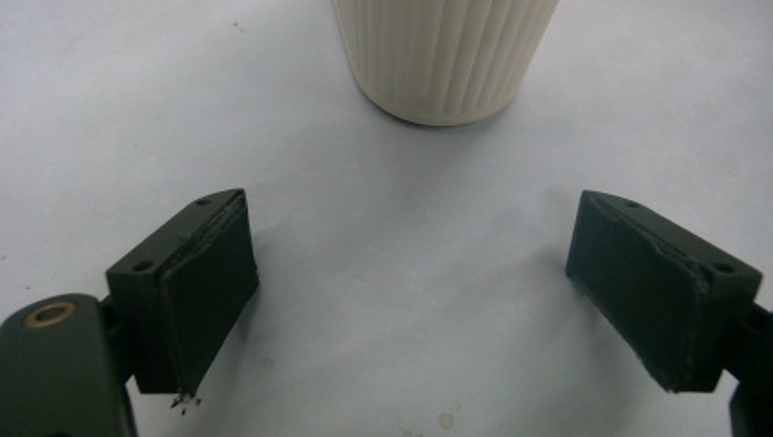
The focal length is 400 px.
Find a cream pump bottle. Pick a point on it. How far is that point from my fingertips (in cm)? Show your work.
Where the fingertips would meet: pixel (422, 225), depth ~ 11.2 cm
Cream pump bottle: pixel (447, 55), depth ~ 9.8 cm
Ahead = object depth - fingertip depth = 9.8 - 11.2 = -1.4 cm
Right of the fingertips ~ 0.5 cm
Down from the fingertips ~ -4.2 cm
Straight-line distance = sqrt(ahead**2 + right**2 + down**2) = sqrt((-1.4)**2 + 0.5**2 + (-4.2)**2) = 4.5 cm
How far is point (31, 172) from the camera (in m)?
0.11
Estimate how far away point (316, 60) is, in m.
0.13
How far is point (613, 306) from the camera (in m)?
0.08
